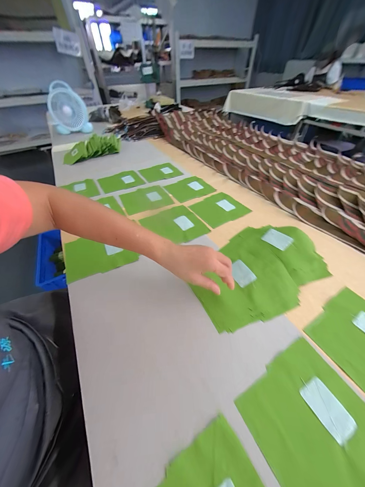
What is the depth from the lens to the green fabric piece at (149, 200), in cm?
62.9
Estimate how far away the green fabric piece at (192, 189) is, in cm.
67.3
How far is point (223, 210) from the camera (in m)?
0.575
